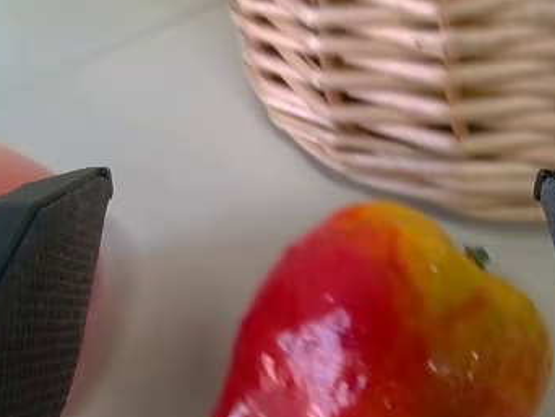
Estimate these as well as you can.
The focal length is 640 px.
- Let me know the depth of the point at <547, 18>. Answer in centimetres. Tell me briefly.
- Somewhere near 13.2 centimeters.
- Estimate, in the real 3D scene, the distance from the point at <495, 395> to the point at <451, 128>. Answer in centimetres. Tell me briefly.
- About 7.0 centimeters.
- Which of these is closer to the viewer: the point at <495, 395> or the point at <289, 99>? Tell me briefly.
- The point at <495, 395> is closer.
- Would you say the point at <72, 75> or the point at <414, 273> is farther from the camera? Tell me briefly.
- Looks like the point at <72, 75>.
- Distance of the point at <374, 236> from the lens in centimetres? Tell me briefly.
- Roughly 12.5 centimeters from the viewpoint.
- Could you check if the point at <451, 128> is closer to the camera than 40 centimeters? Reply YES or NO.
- YES
